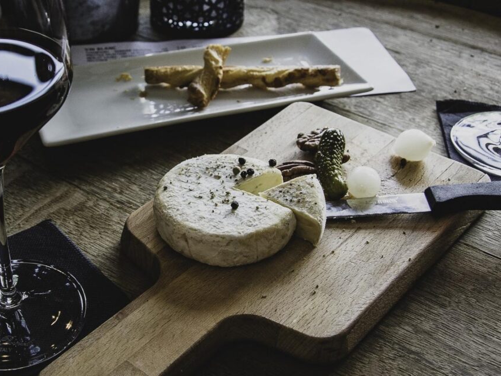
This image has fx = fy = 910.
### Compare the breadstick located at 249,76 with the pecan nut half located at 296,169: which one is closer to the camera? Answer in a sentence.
The pecan nut half is in front.

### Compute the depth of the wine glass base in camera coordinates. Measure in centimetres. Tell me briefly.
53 centimetres from the camera.

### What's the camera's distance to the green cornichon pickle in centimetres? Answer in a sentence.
That's 62 centimetres.

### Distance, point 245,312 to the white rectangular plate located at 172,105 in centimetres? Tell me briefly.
~25 centimetres

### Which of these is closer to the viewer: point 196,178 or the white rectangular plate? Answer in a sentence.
Point 196,178 is in front.

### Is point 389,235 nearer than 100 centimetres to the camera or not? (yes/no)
Yes.

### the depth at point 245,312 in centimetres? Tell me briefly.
53 centimetres or so.

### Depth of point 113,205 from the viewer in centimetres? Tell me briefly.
Roughly 63 centimetres.

